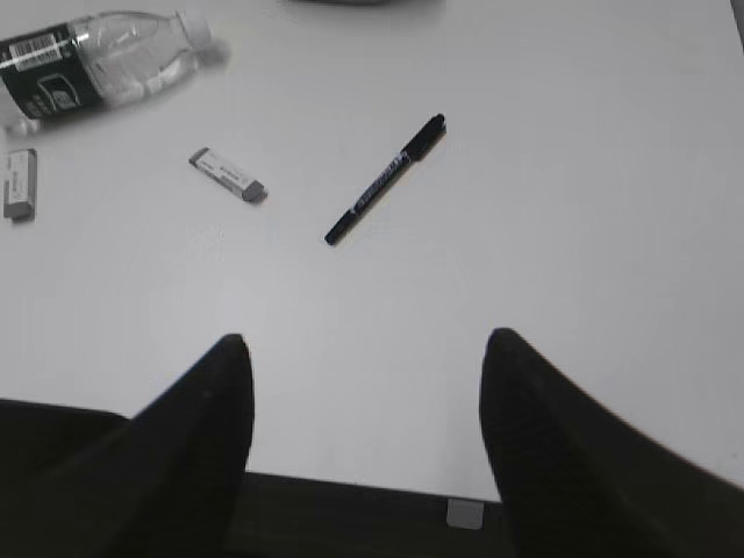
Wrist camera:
**Question:** How should I move, left or right, to get my gripper in line with the eraser at (19, 198)?
[a] right
[b] left
**Answer:** [b]

**Question:** How far past the fingertips, in the pointing direction, is the black pen at (414, 151)?
[a] 6.7 in
[b] 3.7 in
[c] 12.4 in
[d] 22.6 in
**Answer:** [c]

**Question:** tcp to the eraser at (19, 198) along the approach axis, how far
[a] 6.4 in
[b] 11.1 in
**Answer:** [b]

